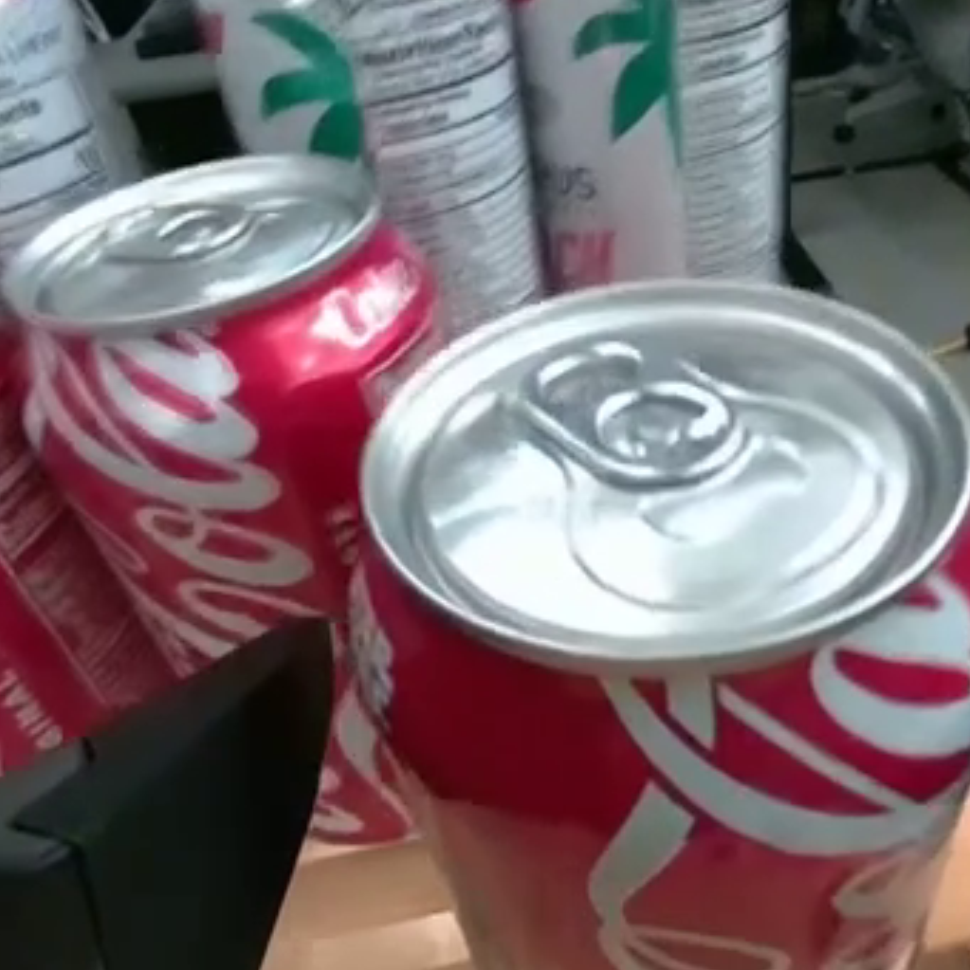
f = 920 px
(1) With a gradient filter shading the lower part of the frame, which of the red cola can at (226, 300) or the pale slim can at (598, 29) receives heavier shading?
Solution: The red cola can
(2) Suppose something hits the pale slim can at (598, 29) on the side next to the red cola can at (226, 300). Does the pale slim can at (598, 29) move left or right in the image?
Solution: Right
(3) Would a stick that only spans the distance from the camera to the red cola can at (226, 300) be long enough to touch the pale slim can at (598, 29) from the camera?
Solution: No
(4) Working right-to-left across the frame, which of the red cola can at (226, 300) and the pale slim can at (598, 29) gets handled last, the pale slim can at (598, 29) or the red cola can at (226, 300)?
Solution: The red cola can
(5) If you crop this photo a little at a time from the bottom edge, which of the red cola can at (226, 300) or the pale slim can at (598, 29) gets cut off first?
Solution: The red cola can
(6) Starting at the camera, which would the arm touch after the shorter straight move, the red cola can at (226, 300) or the pale slim can at (598, 29)?
Solution: The red cola can
